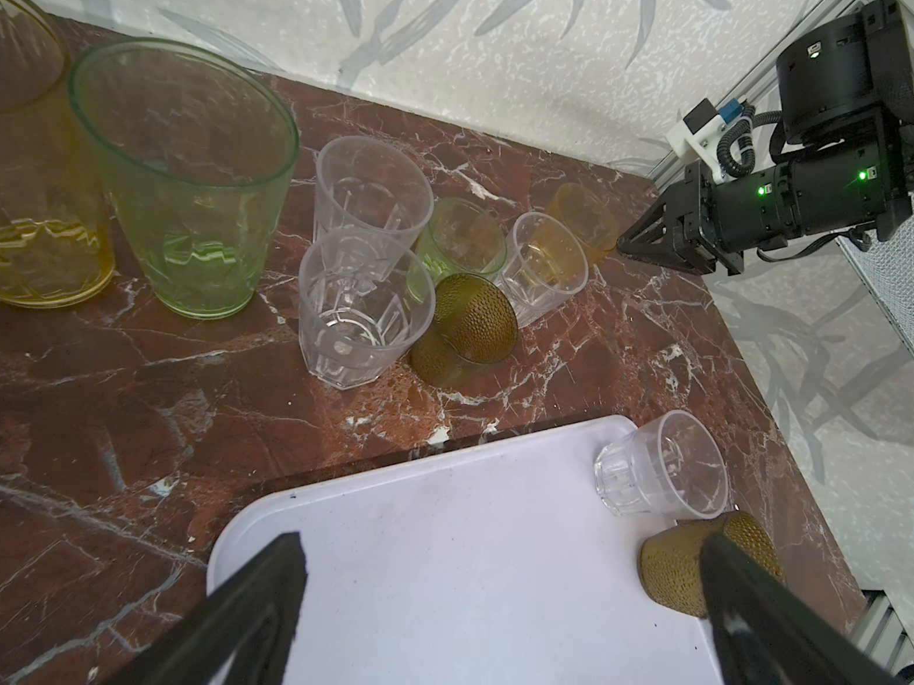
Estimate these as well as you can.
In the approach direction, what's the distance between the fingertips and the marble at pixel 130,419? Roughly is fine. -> About 13 centimeters.
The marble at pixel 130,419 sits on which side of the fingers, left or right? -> Going by the photo, left.
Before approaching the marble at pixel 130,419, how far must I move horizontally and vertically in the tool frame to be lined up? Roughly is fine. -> Move 22 centimeters to the left and 6 centimeters down.
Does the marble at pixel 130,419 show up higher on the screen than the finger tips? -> Yes.
